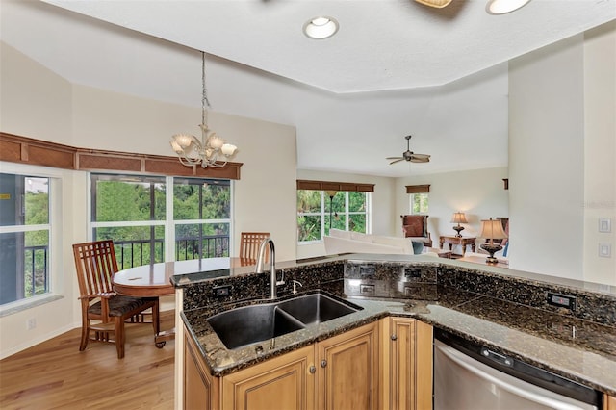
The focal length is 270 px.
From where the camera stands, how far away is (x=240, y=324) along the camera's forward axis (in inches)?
56.0

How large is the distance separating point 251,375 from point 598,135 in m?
2.85

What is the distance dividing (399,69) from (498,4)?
73cm

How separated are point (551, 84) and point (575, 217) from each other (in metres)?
1.13

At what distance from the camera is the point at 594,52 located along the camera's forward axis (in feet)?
6.73

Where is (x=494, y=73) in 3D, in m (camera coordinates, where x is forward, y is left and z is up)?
(3.13, -2.14, 1.51)

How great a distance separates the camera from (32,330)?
267 cm

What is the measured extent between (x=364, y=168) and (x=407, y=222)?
7.08ft

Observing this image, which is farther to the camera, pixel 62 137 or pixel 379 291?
pixel 62 137

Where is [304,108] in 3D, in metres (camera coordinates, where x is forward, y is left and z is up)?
(4.10, 0.05, 1.45)

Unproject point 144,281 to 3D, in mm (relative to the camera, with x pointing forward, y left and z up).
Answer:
(2336, 1396, -655)

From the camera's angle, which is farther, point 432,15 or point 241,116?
point 241,116

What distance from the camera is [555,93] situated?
2279 mm

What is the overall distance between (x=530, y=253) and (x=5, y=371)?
4.58m

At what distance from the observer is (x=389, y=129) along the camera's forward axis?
190 inches

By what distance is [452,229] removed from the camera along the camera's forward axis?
7.50m

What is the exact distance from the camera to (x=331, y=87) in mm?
2297

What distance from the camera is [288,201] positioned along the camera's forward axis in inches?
176

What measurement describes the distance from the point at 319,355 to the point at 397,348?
45 centimetres

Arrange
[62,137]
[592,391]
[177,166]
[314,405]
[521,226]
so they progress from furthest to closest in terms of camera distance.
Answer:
[177,166]
[62,137]
[521,226]
[314,405]
[592,391]

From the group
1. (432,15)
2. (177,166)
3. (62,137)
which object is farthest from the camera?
(177,166)

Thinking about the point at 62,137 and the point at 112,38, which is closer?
the point at 112,38

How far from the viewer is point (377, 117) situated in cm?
447
